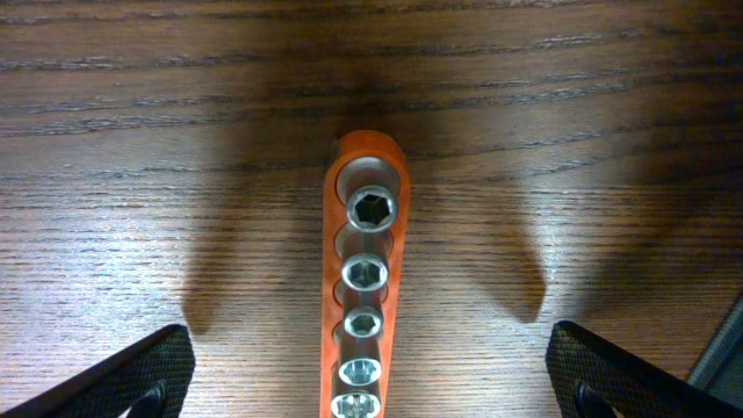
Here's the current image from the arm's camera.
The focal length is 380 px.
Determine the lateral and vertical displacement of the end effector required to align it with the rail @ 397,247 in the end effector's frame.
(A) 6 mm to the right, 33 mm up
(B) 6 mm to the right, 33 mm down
(A)
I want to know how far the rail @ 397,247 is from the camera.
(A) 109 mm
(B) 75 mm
(B)
